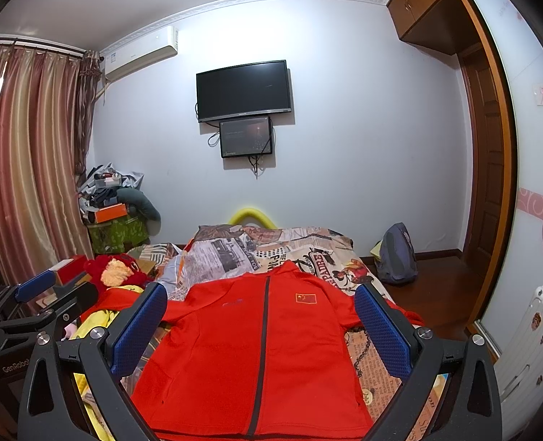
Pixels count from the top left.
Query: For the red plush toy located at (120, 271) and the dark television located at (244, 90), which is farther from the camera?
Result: the dark television
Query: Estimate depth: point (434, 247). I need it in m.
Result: 1.72 m
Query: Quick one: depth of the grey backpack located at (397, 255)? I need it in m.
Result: 1.48 m
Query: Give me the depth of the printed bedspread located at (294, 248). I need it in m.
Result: 0.91 m
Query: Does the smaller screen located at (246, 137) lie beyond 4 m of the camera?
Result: no
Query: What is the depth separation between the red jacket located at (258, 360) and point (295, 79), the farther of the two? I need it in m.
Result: 1.08 m
